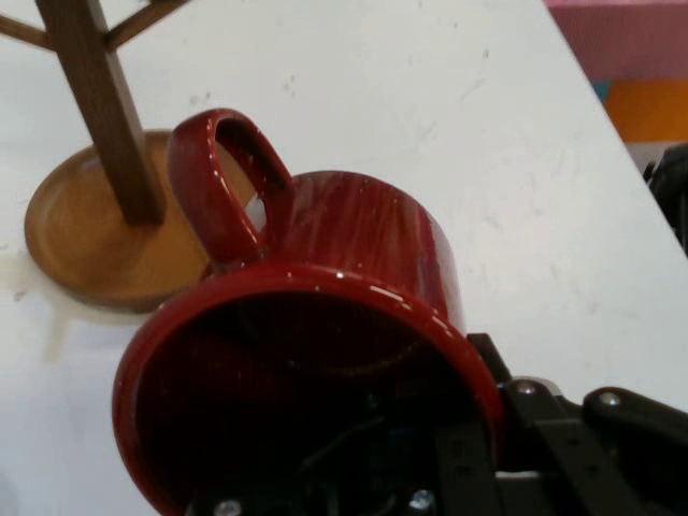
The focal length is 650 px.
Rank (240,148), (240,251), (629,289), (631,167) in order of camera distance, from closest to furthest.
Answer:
(240,251) → (240,148) → (629,289) → (631,167)

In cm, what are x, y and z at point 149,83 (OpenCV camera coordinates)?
(-16.0, -14.4, 53.9)

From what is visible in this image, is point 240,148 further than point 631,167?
No

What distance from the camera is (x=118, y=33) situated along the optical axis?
0.32 m

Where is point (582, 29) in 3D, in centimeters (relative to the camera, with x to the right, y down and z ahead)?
(39.4, -37.9, 108.8)

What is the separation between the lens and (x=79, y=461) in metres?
0.33

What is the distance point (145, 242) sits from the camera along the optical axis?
0.40 meters

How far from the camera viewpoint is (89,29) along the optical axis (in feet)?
1.01

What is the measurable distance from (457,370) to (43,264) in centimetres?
32.9

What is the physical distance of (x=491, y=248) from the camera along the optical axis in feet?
1.36

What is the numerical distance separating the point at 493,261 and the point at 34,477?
28.2 centimetres

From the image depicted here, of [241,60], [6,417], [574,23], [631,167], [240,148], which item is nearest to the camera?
[240,148]

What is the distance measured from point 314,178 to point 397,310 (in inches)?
2.58

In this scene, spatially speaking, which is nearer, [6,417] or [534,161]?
[6,417]

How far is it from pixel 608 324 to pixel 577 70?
0.25 m

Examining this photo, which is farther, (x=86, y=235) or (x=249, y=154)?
(x=86, y=235)

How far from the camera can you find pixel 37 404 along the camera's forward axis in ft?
1.17

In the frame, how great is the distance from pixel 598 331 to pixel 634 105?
1003mm

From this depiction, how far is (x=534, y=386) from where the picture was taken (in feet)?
0.45

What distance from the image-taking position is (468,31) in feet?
1.87

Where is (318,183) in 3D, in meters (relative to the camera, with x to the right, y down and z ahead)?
(-0.007, -0.020, 0.176)

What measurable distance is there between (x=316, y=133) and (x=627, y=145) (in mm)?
1008

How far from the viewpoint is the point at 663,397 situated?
1.128 feet
